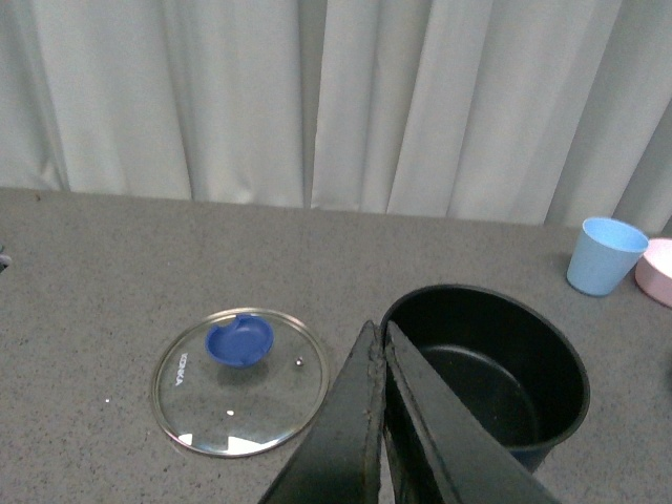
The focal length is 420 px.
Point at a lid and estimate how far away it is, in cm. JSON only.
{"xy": [236, 404], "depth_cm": 38.5}
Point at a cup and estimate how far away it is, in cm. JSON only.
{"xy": [610, 247], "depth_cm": 50.4}
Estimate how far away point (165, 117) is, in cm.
61.1
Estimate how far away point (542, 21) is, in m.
0.529
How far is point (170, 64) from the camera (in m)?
0.576
